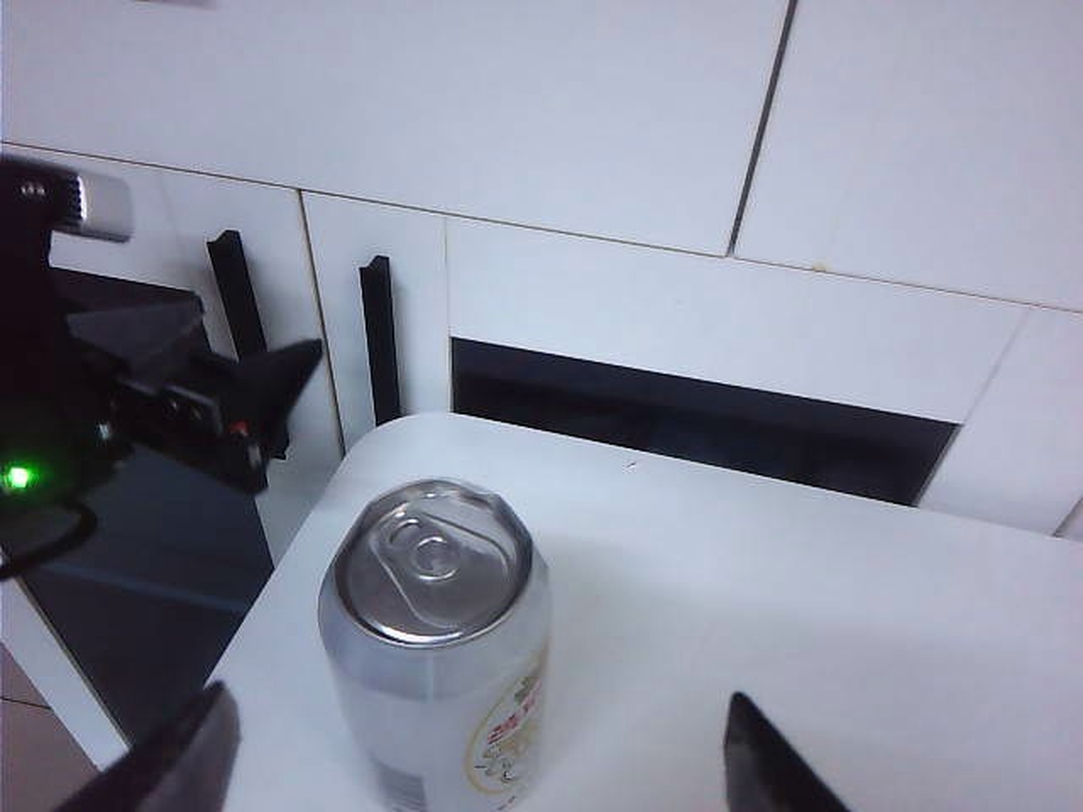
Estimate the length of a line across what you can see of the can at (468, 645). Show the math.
True span ≈ 5.7 cm
Edge pixels: (325, 645), (547, 645)
Apparent span = 547 − 325 = 222 px
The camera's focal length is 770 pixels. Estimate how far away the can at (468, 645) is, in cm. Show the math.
Depth = focal length × true span ÷ apparent span = 770 × 5.7 ÷ 222 = 19.8 cm
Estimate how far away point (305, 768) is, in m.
0.273
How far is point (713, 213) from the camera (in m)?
0.327
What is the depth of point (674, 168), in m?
0.317
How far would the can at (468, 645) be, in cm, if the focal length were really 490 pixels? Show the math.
Depth = focal length × true span ÷ apparent span = 490 × 5.7 ÷ 222 = 12.6 cm
